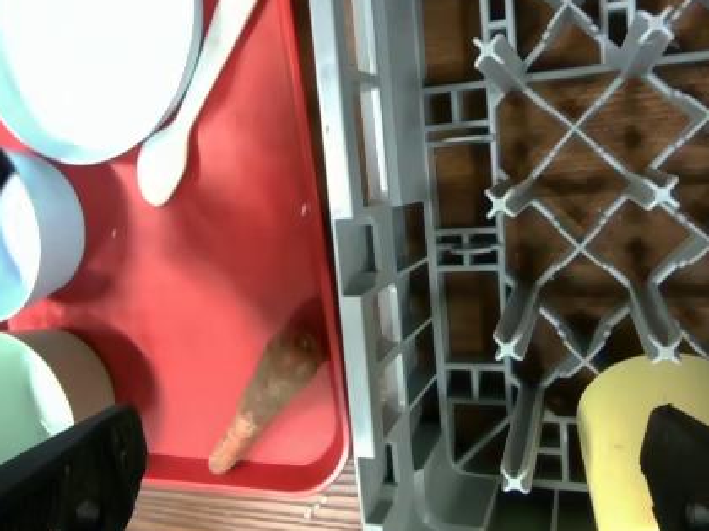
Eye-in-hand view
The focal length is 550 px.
**Question:** Pulling the yellow cup seen at (644, 393) toward the side edge of the photo it's farthest from: left or right?
**Answer:** left

**Question:** Using clock directions with 12 straight ahead, is the yellow cup seen at (644, 393) nearer 3 o'clock or 9 o'clock for someone in front of the camera facing it?
**Answer:** 9 o'clock

